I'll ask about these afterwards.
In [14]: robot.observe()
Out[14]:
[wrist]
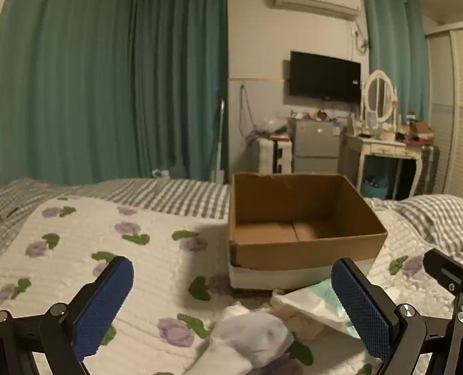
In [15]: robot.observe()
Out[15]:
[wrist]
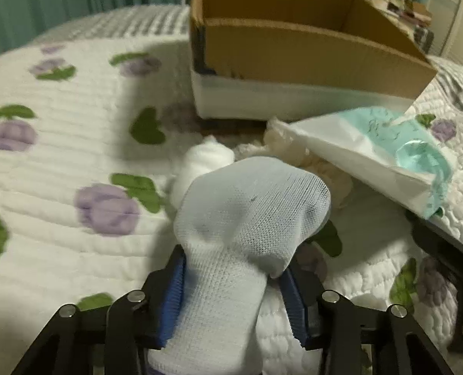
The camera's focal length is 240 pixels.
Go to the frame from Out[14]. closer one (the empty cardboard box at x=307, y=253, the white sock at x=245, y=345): the white sock
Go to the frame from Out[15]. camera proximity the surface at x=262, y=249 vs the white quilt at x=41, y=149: the surface at x=262, y=249
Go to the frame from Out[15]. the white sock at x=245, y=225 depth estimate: 0.3 feet
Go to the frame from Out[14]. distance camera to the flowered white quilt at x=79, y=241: 1.0 feet
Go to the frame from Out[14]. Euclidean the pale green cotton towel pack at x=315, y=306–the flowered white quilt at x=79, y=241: 1.1 feet
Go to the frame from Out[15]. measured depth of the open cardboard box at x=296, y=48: 0.4 feet
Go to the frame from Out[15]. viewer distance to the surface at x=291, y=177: 0.4 feet
